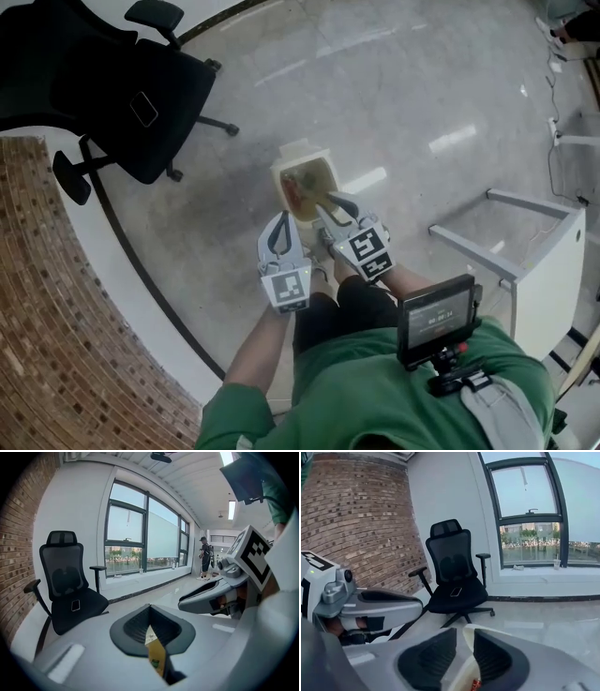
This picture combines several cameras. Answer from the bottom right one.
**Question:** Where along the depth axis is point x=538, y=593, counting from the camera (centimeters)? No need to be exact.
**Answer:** 83

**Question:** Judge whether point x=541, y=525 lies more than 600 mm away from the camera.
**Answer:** Yes

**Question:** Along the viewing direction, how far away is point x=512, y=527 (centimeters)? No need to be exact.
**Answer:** 104

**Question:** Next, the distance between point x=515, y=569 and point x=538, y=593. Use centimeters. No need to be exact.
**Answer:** 44

